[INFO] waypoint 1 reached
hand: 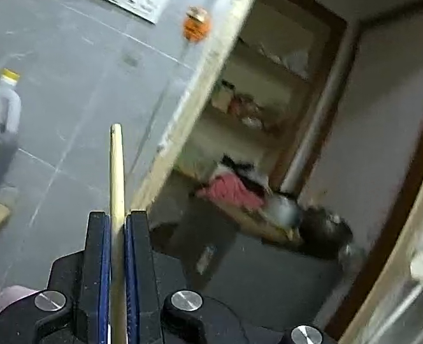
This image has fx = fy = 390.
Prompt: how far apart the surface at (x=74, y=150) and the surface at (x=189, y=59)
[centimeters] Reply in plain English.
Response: Around 29.3 cm, point to point.

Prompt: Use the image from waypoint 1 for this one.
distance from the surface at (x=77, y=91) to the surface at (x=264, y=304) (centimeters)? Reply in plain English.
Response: Somewhere around 96.0 cm.

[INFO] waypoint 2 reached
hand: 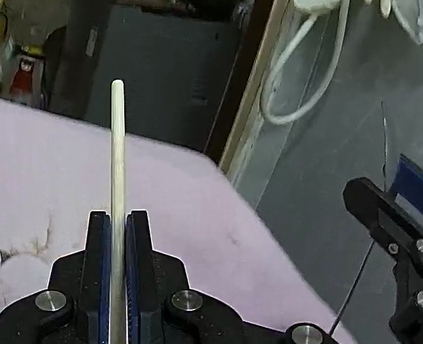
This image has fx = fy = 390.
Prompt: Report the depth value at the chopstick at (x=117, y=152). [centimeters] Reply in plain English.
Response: Estimated at 14.2 cm.

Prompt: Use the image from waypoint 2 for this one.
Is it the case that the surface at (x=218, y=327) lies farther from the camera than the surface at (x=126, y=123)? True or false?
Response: false

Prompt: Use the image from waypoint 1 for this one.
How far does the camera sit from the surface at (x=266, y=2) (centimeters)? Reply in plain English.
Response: I'd estimate 212.1 cm.

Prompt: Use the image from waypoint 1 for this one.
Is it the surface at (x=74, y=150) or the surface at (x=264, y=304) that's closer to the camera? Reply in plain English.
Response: Looks like the surface at (x=74, y=150).

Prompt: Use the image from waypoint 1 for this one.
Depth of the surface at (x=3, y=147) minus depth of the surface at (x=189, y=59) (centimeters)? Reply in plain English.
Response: I'd say -14.1 cm.

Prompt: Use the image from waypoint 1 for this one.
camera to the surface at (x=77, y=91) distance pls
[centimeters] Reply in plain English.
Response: Maybe 71.2 cm.

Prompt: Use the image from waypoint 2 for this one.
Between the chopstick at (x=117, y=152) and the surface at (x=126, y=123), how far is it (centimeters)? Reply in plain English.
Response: It's about 118.2 cm.

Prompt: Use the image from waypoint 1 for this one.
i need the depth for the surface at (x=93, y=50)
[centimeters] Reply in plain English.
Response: That's 70.7 cm.

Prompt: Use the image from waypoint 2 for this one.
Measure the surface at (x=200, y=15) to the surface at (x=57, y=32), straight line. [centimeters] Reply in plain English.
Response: Approximately 71.7 cm.

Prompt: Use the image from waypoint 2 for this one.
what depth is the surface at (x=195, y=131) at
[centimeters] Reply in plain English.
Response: Estimated at 143.6 cm.

